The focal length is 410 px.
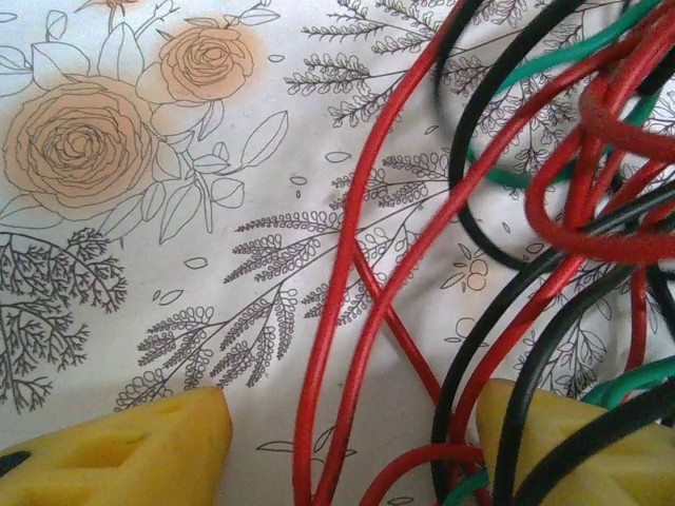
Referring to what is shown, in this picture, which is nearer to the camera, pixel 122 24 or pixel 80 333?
pixel 80 333

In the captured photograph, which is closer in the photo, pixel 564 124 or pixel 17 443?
pixel 17 443

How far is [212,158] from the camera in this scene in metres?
0.112

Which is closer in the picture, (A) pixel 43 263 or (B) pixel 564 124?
(A) pixel 43 263

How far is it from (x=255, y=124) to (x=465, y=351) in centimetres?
8.2

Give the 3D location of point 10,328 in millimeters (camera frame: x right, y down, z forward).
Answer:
(-78, 18, 96)

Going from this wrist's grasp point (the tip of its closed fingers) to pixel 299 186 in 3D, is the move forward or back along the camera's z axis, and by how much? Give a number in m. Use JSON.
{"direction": "forward", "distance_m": 0.018}

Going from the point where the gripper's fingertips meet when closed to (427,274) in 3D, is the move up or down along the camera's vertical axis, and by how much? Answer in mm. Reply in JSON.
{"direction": "up", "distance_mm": 29}

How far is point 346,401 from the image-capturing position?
95mm

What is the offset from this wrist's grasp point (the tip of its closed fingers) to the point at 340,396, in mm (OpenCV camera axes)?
(-2, 0, 5)

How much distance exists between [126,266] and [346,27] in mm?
95

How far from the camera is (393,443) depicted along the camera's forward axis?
0.318 feet

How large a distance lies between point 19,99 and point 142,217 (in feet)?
0.162

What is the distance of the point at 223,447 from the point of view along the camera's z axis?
0.093 m

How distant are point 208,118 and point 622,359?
13.0cm

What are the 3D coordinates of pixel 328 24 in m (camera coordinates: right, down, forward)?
(-0.004, -0.071, 0.127)

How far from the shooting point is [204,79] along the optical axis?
118 mm

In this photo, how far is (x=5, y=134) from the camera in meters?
0.108

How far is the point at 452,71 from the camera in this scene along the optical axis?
127mm

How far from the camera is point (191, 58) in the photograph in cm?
11.9

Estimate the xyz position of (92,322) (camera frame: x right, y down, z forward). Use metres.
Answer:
(-0.060, 0.016, 0.098)

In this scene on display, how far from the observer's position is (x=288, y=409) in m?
0.097

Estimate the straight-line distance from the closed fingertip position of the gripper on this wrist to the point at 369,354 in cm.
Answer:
1.3

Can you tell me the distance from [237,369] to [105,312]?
3.5cm

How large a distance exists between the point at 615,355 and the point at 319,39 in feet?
0.404
